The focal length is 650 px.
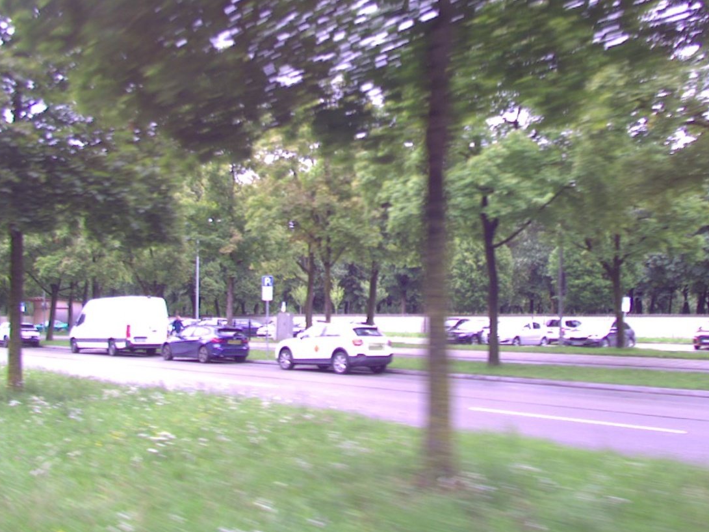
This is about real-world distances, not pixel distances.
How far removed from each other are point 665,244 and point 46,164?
21.4 m

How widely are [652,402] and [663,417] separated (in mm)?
2596

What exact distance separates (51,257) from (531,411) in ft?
124

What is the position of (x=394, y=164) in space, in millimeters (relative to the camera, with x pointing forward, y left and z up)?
(6039, -376, 908)

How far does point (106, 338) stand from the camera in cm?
3032

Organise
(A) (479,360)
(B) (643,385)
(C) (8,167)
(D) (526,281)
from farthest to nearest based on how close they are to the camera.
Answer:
(D) (526,281), (A) (479,360), (B) (643,385), (C) (8,167)

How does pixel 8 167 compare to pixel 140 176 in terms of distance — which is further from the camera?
pixel 140 176

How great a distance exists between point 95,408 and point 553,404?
7.67 meters

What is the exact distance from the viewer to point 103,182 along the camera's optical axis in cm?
1020

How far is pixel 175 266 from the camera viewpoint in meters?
34.4

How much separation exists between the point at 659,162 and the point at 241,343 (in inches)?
642

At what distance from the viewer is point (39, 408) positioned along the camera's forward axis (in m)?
9.03

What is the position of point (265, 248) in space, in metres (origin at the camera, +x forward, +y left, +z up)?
(29.35, 3.90, 0.74)

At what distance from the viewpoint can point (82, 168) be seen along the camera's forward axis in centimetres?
906

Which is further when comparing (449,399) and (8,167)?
(449,399)

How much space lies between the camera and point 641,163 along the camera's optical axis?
601 inches

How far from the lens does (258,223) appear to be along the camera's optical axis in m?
24.0

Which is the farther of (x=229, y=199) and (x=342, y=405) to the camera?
(x=229, y=199)

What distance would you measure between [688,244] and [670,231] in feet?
14.6

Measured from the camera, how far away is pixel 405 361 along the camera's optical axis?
22842 mm

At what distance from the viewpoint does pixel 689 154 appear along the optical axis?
14.5 metres

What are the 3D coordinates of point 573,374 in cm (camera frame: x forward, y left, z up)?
(1753, -611, -293)

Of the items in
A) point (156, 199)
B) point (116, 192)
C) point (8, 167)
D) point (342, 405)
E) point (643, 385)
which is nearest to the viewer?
point (8, 167)
